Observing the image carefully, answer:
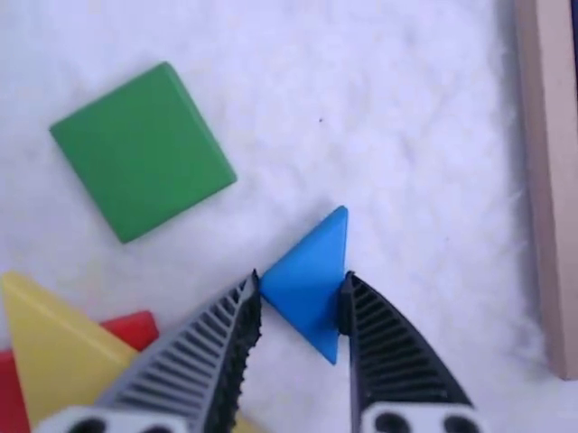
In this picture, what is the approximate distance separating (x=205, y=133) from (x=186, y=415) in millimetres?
69

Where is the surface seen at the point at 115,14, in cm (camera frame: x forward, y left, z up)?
(11.2, 4.8, 5.6)

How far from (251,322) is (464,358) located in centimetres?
7.0

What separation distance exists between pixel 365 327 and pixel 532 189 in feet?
0.221

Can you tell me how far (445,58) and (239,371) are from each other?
0.332 ft

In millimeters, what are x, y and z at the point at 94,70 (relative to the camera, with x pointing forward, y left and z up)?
(113, 54, 41)

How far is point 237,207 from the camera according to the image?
12.1 centimetres

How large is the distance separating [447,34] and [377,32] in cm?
2.0

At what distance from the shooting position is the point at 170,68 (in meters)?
0.109

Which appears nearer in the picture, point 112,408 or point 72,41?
point 112,408

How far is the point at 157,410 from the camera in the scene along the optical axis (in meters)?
0.077

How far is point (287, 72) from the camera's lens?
116 mm

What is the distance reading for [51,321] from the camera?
9.6 centimetres

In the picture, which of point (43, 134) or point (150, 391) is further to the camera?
point (43, 134)

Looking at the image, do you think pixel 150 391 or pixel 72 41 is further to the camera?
pixel 72 41

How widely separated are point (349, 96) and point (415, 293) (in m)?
0.063

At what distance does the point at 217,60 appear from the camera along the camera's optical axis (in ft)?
0.376

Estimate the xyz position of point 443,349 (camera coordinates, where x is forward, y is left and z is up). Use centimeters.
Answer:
(12.9, -4.9, -4.1)

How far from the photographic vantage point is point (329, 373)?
0.128 meters

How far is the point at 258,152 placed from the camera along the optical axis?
119mm

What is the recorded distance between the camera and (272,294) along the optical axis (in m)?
0.114
